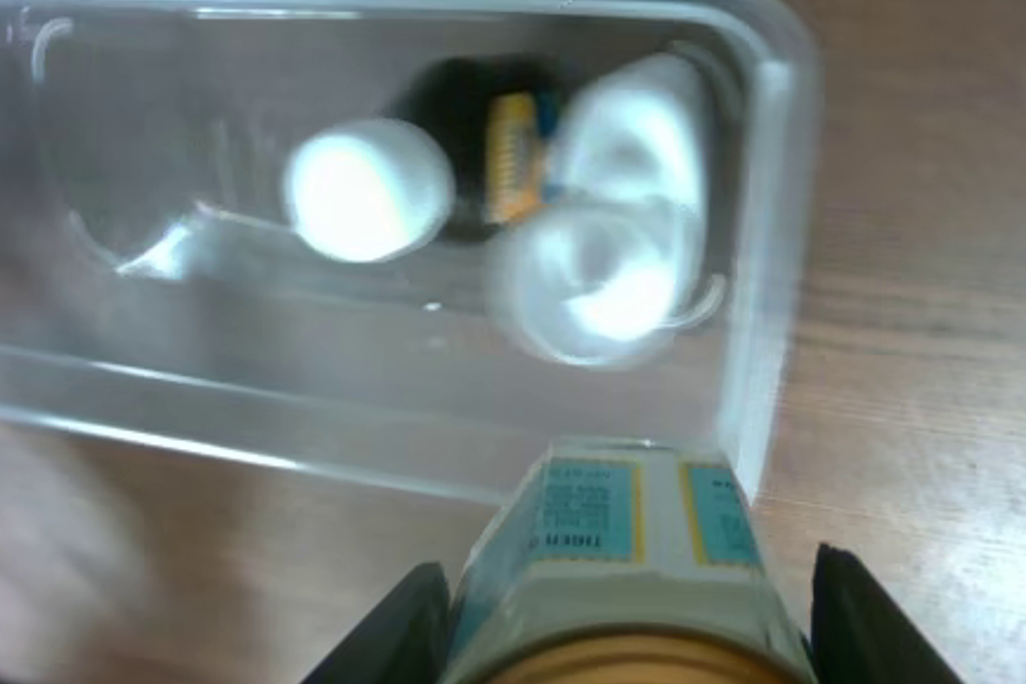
Q: If we want the white cap located at (369,185) and the white bottle located at (594,263) less likely to touch, which way should the white cap located at (369,185) be nudged sideways in the picture, left or right?
A: Left.
Q: A point one quarter of the way from the white cap located at (369,185) toward the white bottle located at (594,263) lies on which side of the white cap located at (369,185), right or left?
A: Right.
